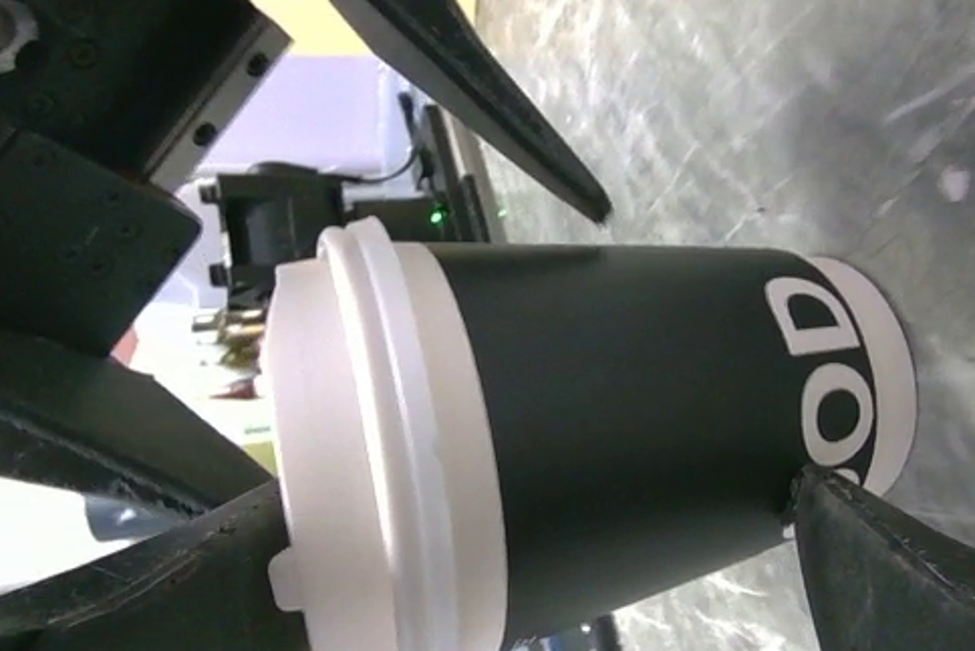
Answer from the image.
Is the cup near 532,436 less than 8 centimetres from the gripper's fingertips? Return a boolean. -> true
